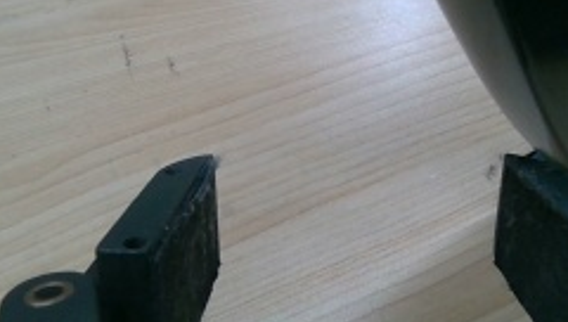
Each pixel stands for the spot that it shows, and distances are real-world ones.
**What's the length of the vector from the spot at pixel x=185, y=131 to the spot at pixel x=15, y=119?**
8.5 centimetres

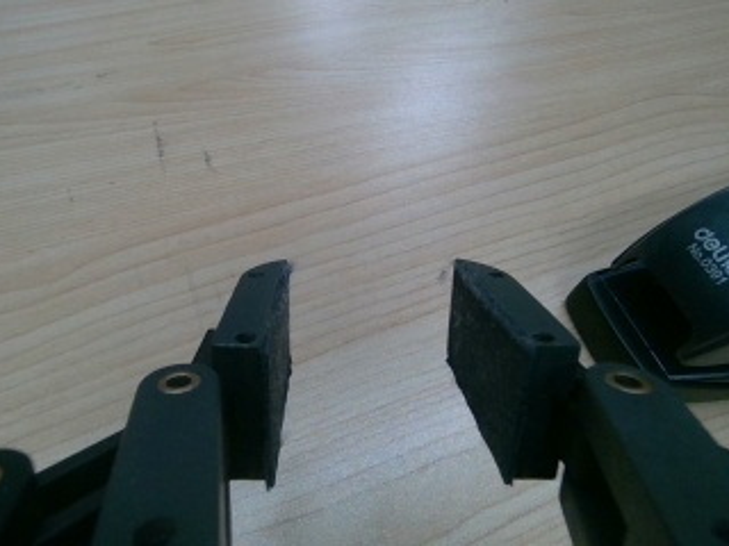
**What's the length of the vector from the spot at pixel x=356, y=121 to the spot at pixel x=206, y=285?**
12.3 centimetres

